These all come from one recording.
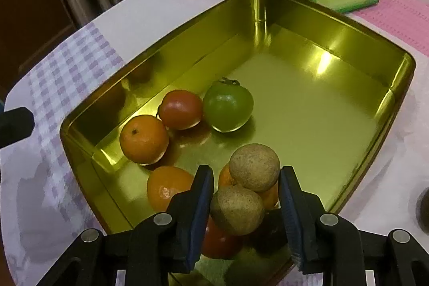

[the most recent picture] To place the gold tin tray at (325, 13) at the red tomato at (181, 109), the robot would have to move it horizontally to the left in the image.
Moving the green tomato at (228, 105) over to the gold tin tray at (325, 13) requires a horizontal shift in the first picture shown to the right.
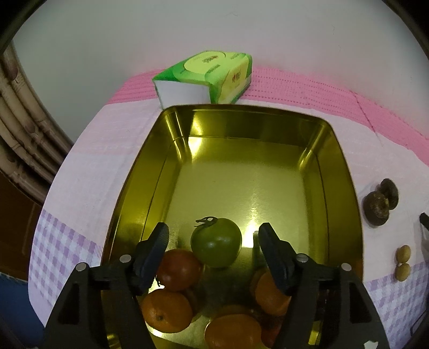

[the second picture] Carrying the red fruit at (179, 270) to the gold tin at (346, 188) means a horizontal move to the right in the frame.
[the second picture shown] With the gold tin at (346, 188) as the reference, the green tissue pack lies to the left in the picture.
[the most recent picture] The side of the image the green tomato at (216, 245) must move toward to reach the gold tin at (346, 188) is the right.
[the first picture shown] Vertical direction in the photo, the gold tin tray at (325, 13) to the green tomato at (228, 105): down.
